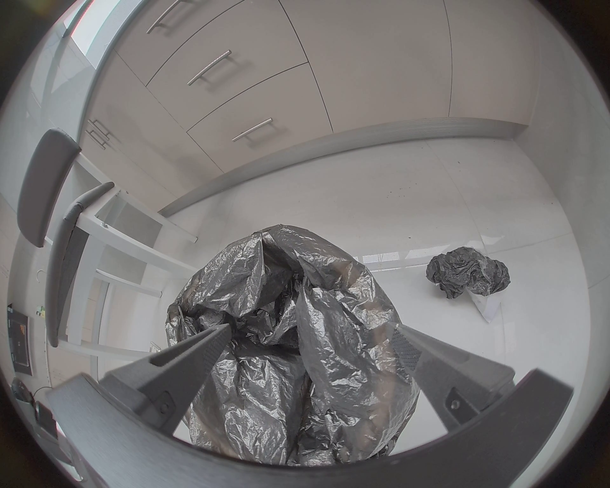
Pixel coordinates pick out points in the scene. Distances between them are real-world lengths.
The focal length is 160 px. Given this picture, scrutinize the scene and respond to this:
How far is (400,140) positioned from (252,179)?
633 mm

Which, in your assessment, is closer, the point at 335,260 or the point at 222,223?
the point at 335,260

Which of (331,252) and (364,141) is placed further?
(364,141)

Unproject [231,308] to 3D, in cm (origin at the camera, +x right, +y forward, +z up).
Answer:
(-7.4, 15.0, -6.3)

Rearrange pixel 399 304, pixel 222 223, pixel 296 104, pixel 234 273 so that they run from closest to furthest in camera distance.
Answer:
pixel 234 273 < pixel 399 304 < pixel 296 104 < pixel 222 223

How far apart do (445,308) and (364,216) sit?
0.289 metres

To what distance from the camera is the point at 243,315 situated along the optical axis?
15.0cm

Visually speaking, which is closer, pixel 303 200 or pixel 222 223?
pixel 303 200

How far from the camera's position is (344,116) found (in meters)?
0.400

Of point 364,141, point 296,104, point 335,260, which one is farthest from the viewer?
point 364,141

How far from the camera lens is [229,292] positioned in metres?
0.151

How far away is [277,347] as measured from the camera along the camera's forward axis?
0.162m

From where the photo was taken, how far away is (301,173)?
59.3 centimetres

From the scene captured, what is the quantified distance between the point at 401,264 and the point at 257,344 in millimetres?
326

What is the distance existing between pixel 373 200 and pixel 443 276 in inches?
10.69

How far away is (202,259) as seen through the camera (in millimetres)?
592

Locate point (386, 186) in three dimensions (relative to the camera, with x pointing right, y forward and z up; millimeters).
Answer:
(236, 432, 167)

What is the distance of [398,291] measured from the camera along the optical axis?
31.3 cm

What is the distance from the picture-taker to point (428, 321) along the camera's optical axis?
0.262m

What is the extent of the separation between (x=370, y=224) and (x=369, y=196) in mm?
94

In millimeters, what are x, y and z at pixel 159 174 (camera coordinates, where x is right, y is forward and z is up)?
(-693, 582, 332)

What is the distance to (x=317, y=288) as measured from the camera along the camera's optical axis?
11.1 centimetres

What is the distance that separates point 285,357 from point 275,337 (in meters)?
0.024
